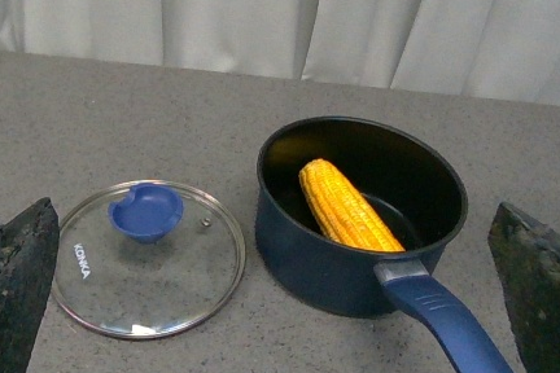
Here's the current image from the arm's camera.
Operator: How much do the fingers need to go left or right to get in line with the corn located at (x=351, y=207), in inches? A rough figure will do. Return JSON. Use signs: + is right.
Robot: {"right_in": 4}
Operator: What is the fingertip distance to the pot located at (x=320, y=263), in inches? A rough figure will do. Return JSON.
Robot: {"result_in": 12}
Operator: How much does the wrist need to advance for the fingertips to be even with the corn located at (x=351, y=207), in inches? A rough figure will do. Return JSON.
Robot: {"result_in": 10}
